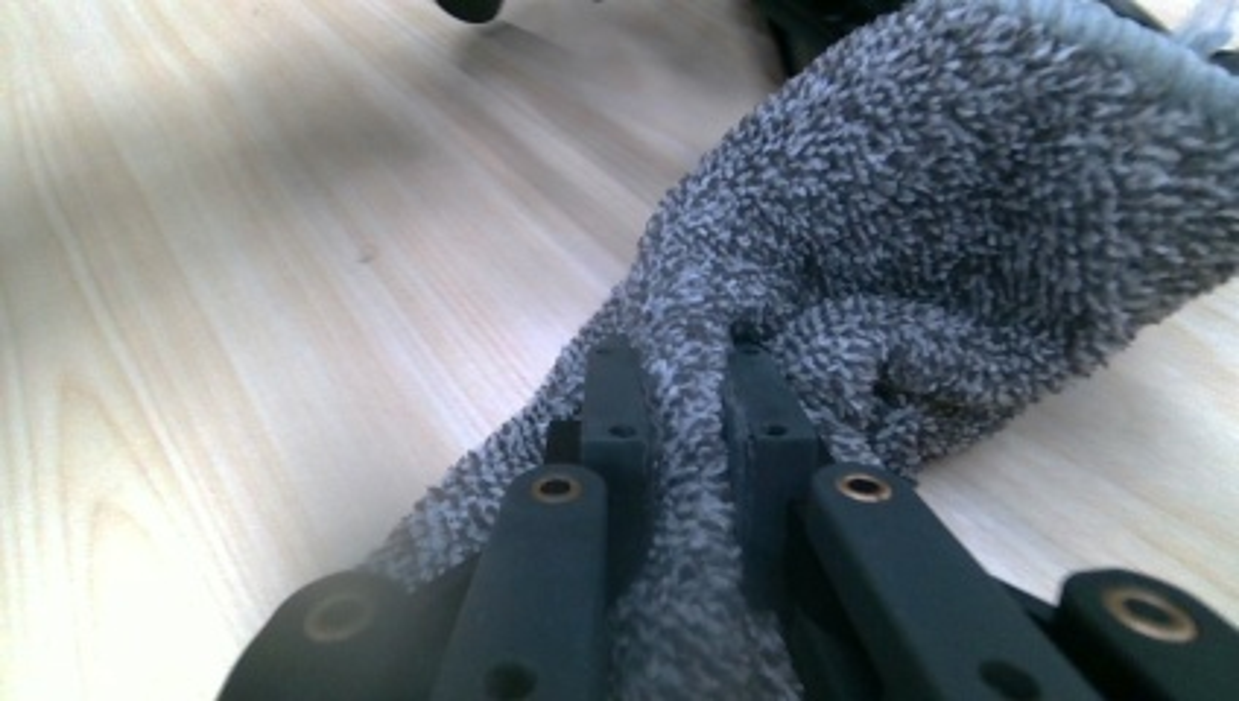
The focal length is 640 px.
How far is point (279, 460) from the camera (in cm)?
14.0
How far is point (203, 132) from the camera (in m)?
0.206
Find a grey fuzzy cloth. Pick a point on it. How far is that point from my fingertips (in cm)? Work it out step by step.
Where the fingertips would meet: pixel (668, 386), depth ~ 11.2 cm
Grey fuzzy cloth: pixel (962, 211), depth ~ 9.3 cm
Forward = object depth - fingertip depth = 9.3 - 11.2 = -1.9 cm
Right of the fingertips ~ 4.2 cm
Down from the fingertips ~ -2.7 cm
Distance = sqrt(forward**2 + right**2 + down**2) = sqrt((-1.9)**2 + 4.2**2 + (-2.7)**2) = 5.3 cm
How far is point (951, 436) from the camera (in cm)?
9.8
